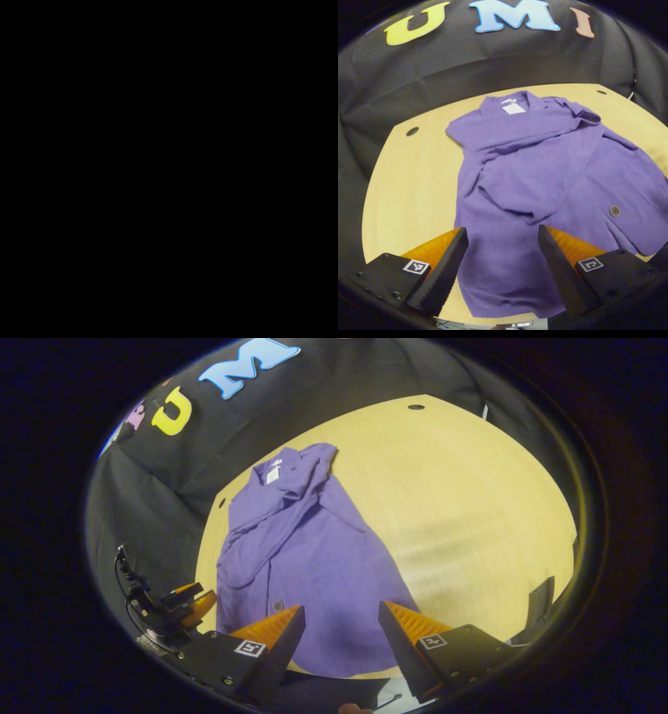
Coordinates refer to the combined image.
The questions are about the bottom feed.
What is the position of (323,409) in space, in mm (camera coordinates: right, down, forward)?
(-41, -507, 476)

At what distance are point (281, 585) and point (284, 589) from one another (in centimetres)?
1.1

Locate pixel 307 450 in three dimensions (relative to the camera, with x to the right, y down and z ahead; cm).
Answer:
(-7.7, -25.7, 42.6)

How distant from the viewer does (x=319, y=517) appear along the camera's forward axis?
270mm

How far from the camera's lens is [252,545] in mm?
311

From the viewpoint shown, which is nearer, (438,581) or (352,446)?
(438,581)

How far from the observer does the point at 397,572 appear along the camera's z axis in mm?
180

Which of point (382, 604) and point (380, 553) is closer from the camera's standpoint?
point (382, 604)

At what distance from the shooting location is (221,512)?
1.872 ft

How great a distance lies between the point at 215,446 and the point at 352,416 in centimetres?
60.0

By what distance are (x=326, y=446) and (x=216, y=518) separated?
1.793 ft

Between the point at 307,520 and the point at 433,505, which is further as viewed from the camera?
the point at 307,520

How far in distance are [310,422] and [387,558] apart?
2.045ft

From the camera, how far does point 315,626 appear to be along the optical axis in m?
0.18

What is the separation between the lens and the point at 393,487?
0.801 feet

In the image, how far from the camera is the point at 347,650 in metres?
0.15

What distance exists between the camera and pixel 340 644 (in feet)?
0.52
